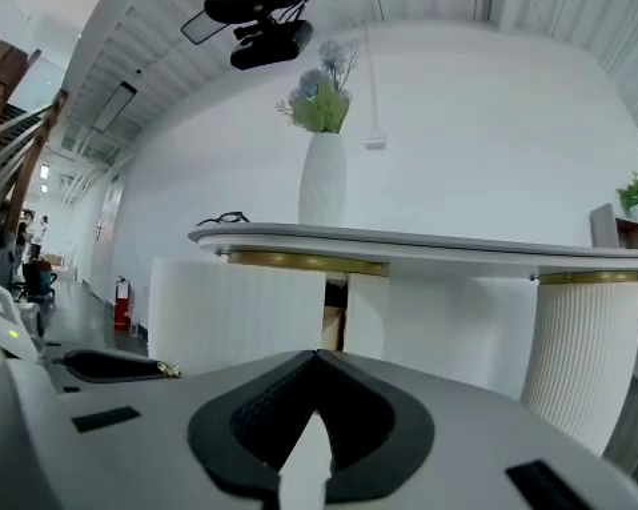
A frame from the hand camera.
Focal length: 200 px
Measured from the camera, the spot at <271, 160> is 105.5 cm away.
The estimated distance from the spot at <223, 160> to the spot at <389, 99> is 109.3 cm.
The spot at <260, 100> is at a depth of 119.3 cm.
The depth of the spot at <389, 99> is 85.9 cm.
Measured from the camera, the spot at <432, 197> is 73.8 cm away.
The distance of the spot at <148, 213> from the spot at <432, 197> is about 218.9 cm.
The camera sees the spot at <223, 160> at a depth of 120.7 cm.
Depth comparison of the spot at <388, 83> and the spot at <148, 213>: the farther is the spot at <148, 213>.
